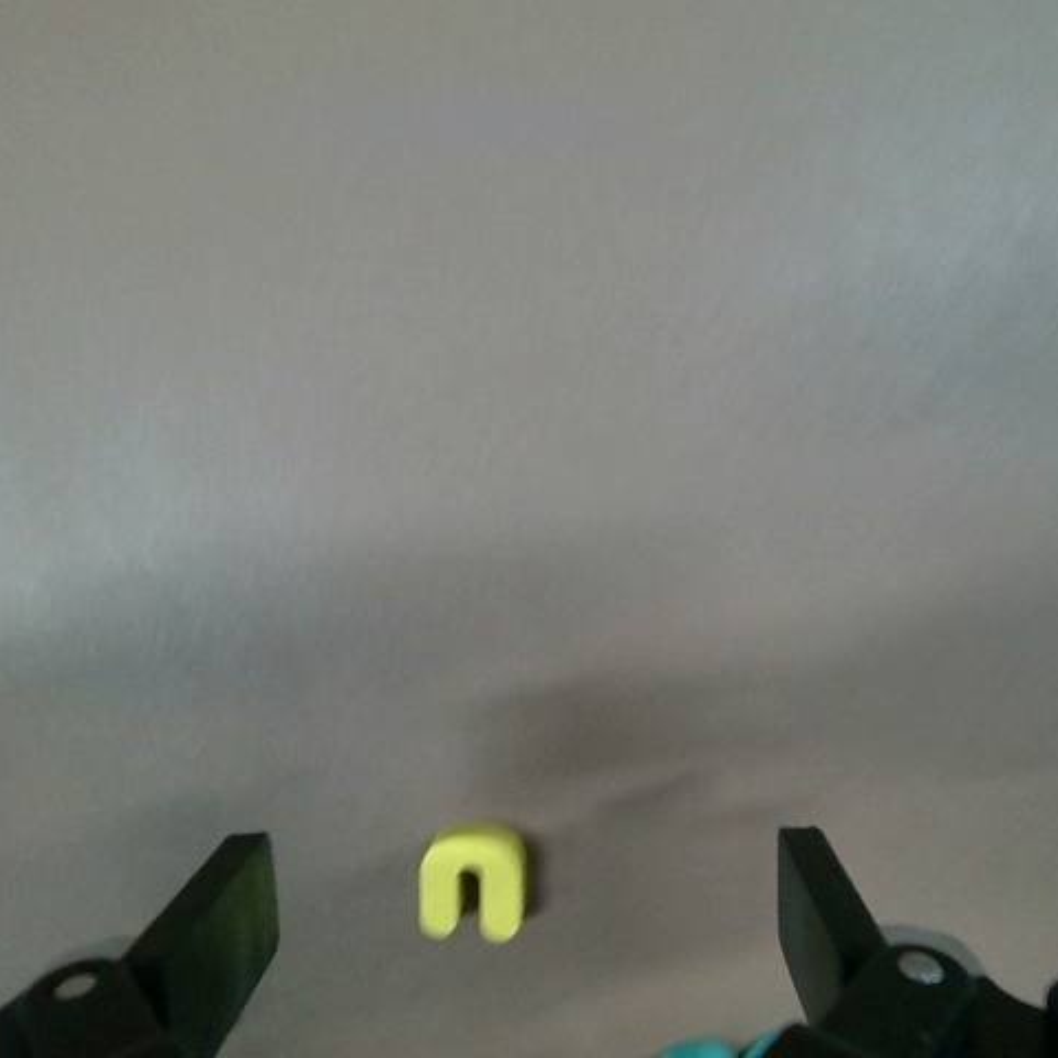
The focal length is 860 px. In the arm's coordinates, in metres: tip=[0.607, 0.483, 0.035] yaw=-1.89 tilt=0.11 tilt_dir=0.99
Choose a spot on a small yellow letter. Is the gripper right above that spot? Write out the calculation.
Small yellow letter: pixel (488, 849)
Spot straight below the gripper: (553, 776)
Gap right in the picture: about -0.015 m
Gap up in the picture: about -0.015 m
Picture right, in the arm's axes = (cos(yaw), sin(yaw)) = (cos(-1.89), sin(-1.89)) = (-0.314, -0.949)
Picture up, in the arm's axes = (-sin(yaw), cos(yaw)) = (0.949, -0.314)
Move = gap right * picture right + gap up * picture up = -0.015 * (-0.314, -0.949) + (-0.015) * (0.949, -0.314) = (-0.010, 0.019) m
New position = tip + move = (0.607, 0.483) + (-0.010, 0.019) = (0.597, 0.502) m
Length of the move = sqrt((-0.010)^2 + 0.019^2) = 0.021 m
Lined up (within 0.02 m)? 0.021 >= 0.02, so no
